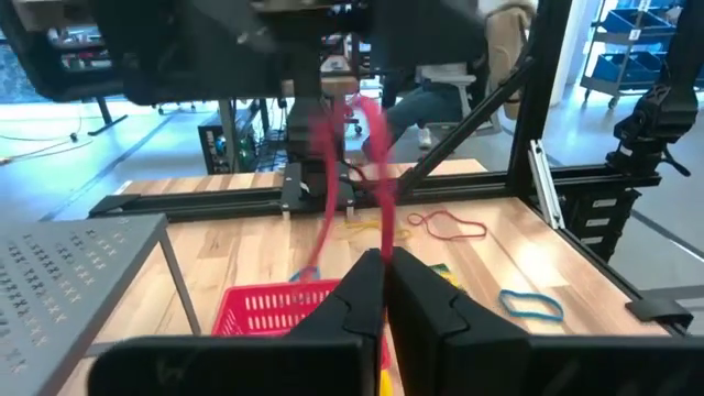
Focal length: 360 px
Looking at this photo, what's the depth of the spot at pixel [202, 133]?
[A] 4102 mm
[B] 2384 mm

B

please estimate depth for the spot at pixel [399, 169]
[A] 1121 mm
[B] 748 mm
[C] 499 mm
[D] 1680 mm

B

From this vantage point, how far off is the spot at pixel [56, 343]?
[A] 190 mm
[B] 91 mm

A

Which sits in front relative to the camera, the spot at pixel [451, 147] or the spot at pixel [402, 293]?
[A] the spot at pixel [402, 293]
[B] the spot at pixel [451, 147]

A

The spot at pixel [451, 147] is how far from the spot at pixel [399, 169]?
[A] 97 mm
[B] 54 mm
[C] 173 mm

C

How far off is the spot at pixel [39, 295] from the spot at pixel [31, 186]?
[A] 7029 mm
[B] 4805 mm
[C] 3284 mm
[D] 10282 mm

C

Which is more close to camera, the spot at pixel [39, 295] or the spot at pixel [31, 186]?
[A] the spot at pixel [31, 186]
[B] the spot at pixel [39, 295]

B

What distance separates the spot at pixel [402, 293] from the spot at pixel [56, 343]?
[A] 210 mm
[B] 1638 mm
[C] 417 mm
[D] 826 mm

A

